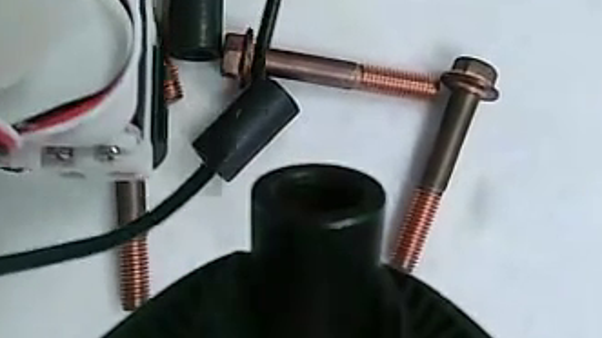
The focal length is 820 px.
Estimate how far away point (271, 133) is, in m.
0.26
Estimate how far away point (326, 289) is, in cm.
11.8
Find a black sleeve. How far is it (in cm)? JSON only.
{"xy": [319, 218], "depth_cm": 11.5}
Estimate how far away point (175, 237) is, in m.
0.27
